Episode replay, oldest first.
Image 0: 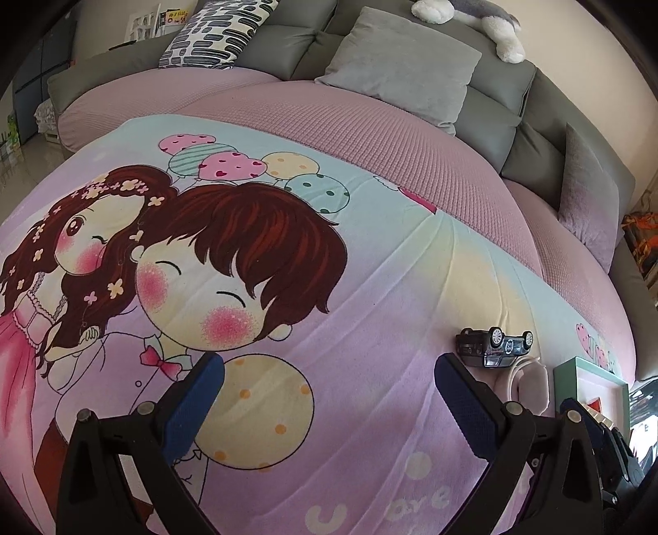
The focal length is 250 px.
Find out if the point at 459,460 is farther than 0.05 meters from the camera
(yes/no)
yes
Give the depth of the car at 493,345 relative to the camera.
It's 0.137 meters away.
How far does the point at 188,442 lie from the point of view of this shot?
Estimated at 0.066 meters.
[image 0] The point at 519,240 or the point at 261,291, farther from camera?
The point at 519,240.
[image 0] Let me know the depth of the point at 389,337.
It's 0.152 meters away.
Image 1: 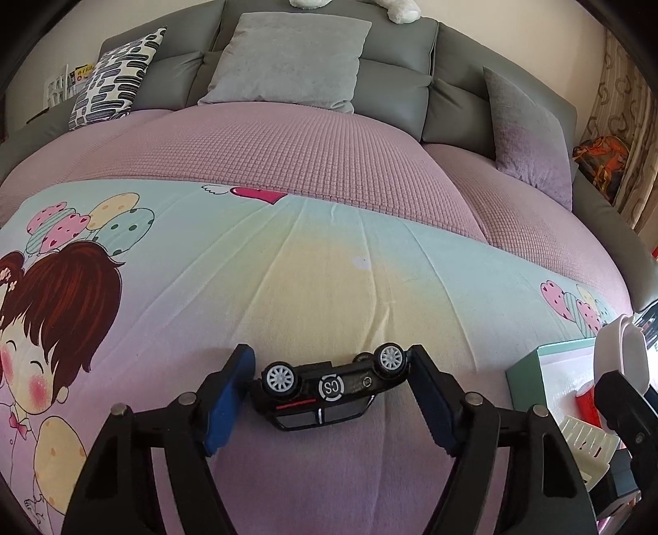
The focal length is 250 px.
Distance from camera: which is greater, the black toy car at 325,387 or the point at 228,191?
I think the point at 228,191.
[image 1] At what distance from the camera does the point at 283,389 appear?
Its depth is about 0.085 meters.
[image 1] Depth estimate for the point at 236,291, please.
I'd say 0.138 meters.
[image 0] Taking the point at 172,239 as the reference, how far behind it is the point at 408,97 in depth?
About 0.357 meters further away.
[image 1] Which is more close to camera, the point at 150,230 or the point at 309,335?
The point at 309,335, by the look of it.
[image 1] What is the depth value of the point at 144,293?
About 0.123 meters.
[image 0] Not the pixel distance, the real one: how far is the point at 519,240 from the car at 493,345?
It's about 0.302 meters.
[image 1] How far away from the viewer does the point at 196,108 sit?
Close to 0.444 meters.
